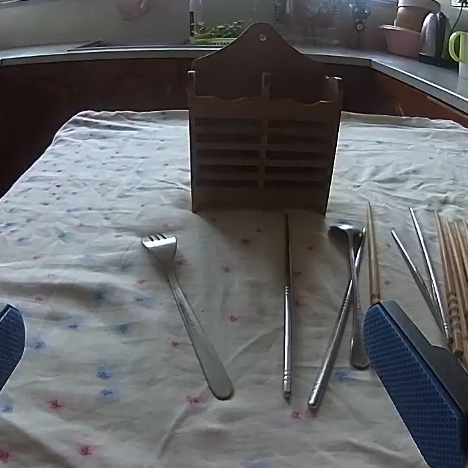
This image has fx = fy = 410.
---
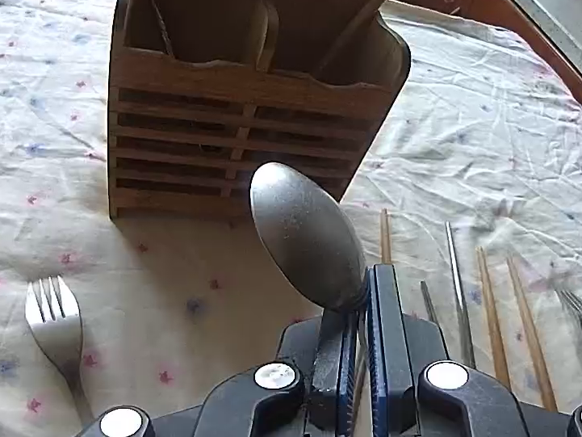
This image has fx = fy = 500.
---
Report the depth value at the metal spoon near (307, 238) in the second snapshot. Around 4 inches.
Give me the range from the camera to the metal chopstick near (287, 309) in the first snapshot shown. Its depth is about 11 inches.
